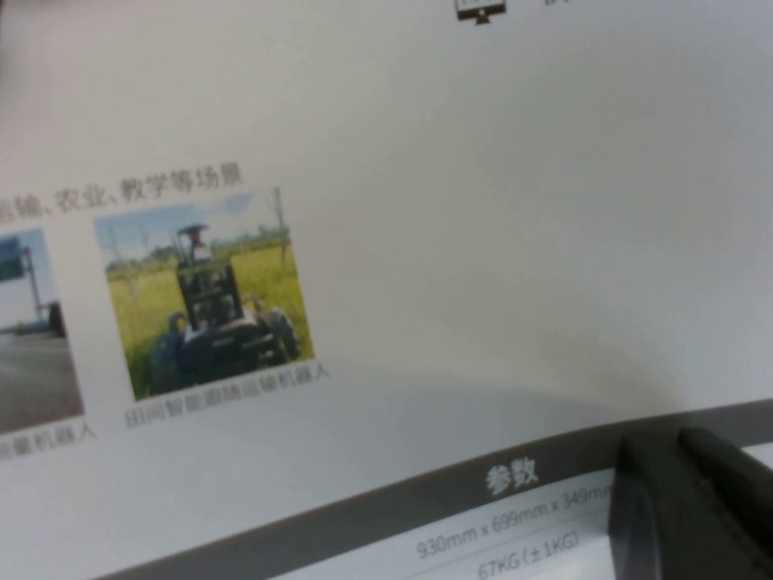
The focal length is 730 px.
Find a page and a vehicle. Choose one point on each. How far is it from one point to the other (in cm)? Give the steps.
Page: pixel (358, 271), depth ≈ 12.5 cm
Vehicle: pixel (224, 337), depth ≈ 12.1 cm
Difference across the image ≈ 2.5 cm
Depth difference = 12.5 - 12.1 = 0.4 cm
Total distance = √(difference across the image² + depth difference²) = √(2.5² + 0.4²) = 2.5 cm
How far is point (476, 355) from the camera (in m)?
0.13
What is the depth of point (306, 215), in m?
0.12
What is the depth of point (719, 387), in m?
0.14
